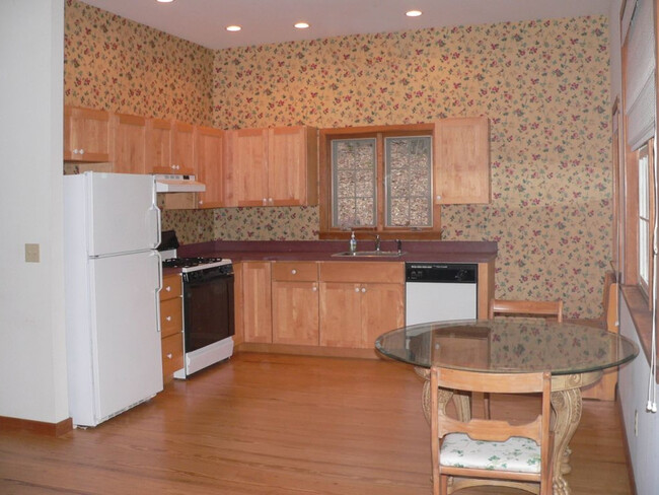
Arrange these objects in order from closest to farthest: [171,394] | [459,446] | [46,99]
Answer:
[459,446]
[46,99]
[171,394]

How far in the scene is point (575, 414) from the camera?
302 centimetres

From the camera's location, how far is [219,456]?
384 centimetres

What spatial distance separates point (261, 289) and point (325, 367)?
96 cm

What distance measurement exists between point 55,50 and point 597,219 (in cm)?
449

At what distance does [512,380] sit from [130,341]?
2.93 m

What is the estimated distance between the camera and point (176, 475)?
360cm

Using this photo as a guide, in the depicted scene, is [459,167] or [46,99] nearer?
[46,99]

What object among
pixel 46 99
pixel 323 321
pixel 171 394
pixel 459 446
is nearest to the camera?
pixel 459 446

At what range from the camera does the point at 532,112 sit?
6184mm

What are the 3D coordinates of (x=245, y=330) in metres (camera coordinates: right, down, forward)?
(-0.75, 0.74, 6.32)

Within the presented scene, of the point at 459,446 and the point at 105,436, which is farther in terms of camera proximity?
the point at 105,436

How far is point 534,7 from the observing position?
5.72 metres

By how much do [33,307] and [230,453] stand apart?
4.93ft

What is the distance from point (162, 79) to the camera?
20.7 ft

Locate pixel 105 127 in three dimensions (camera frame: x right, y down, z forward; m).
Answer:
(-1.59, -0.86, 5.04)

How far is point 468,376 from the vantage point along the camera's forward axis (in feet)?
8.18

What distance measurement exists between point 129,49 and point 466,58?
9.57 ft

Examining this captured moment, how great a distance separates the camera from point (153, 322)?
191 inches

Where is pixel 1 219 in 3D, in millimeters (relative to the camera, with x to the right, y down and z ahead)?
(-1997, -170, 4305)

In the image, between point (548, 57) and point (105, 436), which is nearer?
point (105, 436)

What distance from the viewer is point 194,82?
6.81 m

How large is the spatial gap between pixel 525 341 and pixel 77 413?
2.75 m
